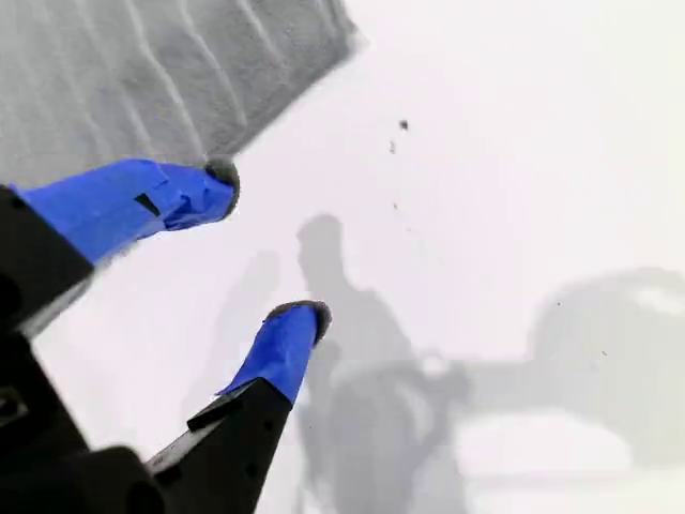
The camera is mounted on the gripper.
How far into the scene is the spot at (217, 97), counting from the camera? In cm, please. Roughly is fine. About 21 cm.
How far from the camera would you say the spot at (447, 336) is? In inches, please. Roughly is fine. About 7 in.
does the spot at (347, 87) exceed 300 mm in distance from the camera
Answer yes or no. No.
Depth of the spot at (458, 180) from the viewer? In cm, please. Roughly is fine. About 16 cm.
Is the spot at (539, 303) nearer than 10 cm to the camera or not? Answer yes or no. No.
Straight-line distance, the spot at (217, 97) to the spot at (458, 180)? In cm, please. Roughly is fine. About 11 cm.
